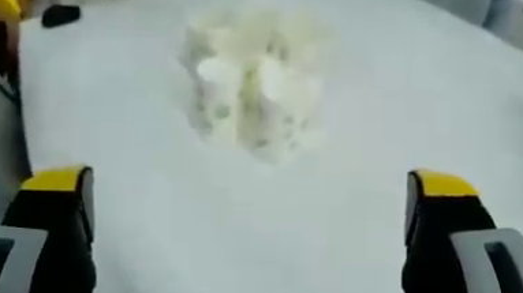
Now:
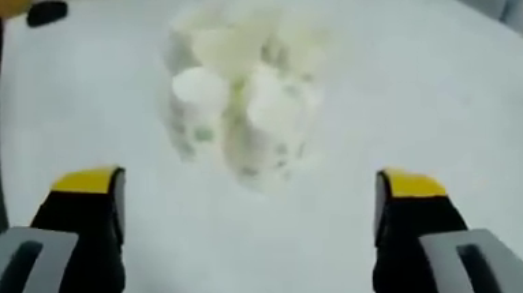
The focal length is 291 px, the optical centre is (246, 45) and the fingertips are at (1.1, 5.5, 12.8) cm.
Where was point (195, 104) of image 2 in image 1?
[217, 83]
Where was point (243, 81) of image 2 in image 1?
[253, 70]
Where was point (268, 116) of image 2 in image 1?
[275, 99]
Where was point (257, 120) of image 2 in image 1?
[266, 102]
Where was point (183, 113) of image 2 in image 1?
[204, 94]
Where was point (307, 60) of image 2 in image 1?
[307, 55]
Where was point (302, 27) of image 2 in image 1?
[302, 29]
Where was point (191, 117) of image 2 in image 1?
[212, 97]
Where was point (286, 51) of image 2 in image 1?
[288, 47]
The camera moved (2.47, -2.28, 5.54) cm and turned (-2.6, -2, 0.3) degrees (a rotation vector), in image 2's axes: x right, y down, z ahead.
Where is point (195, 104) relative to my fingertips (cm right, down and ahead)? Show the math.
Same point in image 1: (217, 83)
Lens distortion: small
Without the rotation = (217, 83) rotated by (2.6, 2, -0.3) degrees = (228, 70)
Parallax in y = 70 − 104 = -34 px
Pixels from centre = 70 − 45 = 25 px
Depth = (focal length × move down − pixels from centre × move ahead) ÷ parallax = (291 × (-2.28) − 25 × 5.54) ÷ (-34) = (-663.48 − 138.5) ÷ (-34) = -801.98 ÷ (-34) = 23.6 cm
Right of the camera = (x − centre x) × depth ÷ focal length = (195 − 246) × 23.6 ÷ 291 = -4.1 cm
Down from the camera = (y − centre y) × depth ÷ focal length = (104 − 45) × 23.6 ÷ 291 = 4.8 cm
Offset = (right, down, depth) − fingertips = (-4.1, 4.8, 23.6) − (1.1, 5.5, 12.8) = (-5.2, -0.7, 10.8) cm
Between the fingers? no
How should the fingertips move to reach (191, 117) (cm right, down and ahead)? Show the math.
Same point in image 1: (212, 97)
Lens distortion: small
Without the rotation = (212, 97) rotated by (2.6, 2, -0.3) degrees = (223, 83)
Parallax in y = 83 − 117 = -34 px
Pixels from centre = 83 − 45 = 38 px
Depth = (focal length × move down − pixels from centre × move ahead) ÷ parallax = (291 × (-2.28) − 38 × 5.54) ÷ (-34) = (-663.48 − 210.52) ÷ (-34) = -874 ÷ (-34) = 25.7 cm
Right of the camera ≈ -5.0 cm
Down from the camera ≈ 6.6 cm
Offset = (right, down, depth) − fingertips = (-5.0, 6.6, 25.7) − (1.1, 5.5, 12.8) = (-6.1, 1.1, 12.9) cm
Between the fingers? no
